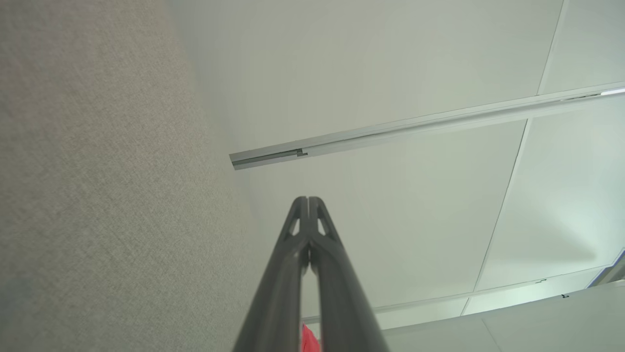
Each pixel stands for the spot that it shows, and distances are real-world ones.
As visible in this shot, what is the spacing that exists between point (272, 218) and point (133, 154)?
0.75 meters

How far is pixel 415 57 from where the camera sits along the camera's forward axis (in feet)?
2.13

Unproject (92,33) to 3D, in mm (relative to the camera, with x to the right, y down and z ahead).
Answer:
(-168, -117, 170)

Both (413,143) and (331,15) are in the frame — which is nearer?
(331,15)

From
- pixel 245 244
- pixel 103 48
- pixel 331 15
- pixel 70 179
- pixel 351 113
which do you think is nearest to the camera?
pixel 70 179

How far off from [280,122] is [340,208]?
1.310ft

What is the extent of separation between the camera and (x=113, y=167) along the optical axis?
0.567 ft

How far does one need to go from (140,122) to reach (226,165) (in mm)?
196

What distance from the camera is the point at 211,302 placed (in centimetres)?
26.9

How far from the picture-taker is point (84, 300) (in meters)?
0.14

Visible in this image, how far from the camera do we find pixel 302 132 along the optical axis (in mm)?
748

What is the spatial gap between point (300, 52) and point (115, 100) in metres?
0.54

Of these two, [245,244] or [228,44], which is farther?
[228,44]

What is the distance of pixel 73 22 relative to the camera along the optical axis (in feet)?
0.51

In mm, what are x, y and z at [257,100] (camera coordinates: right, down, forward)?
(-161, -247, 684)

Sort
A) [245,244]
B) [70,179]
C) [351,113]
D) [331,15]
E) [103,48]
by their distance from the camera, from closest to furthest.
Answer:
1. [70,179]
2. [103,48]
3. [245,244]
4. [331,15]
5. [351,113]

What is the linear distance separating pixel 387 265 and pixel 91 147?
45.74 inches

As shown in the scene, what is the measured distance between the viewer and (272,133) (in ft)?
2.43

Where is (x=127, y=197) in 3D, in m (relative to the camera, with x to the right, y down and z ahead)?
(-0.144, 0.008, 0.180)

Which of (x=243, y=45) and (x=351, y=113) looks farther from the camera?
(x=351, y=113)

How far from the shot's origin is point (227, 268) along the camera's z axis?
32.4 centimetres

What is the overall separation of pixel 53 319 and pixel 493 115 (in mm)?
981

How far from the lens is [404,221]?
0.98 metres
